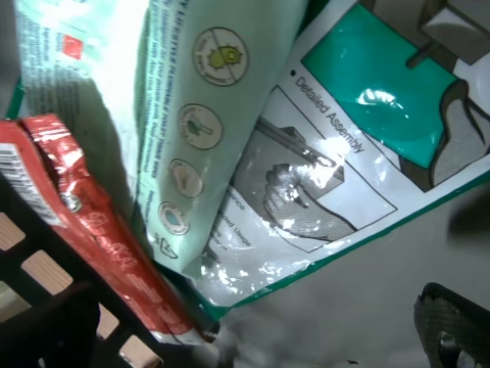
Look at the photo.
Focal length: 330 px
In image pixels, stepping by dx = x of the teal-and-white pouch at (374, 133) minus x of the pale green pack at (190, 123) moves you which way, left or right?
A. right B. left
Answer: A
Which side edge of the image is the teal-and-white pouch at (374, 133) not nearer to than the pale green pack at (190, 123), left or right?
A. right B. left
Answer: B
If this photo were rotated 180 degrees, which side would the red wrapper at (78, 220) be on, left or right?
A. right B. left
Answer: A
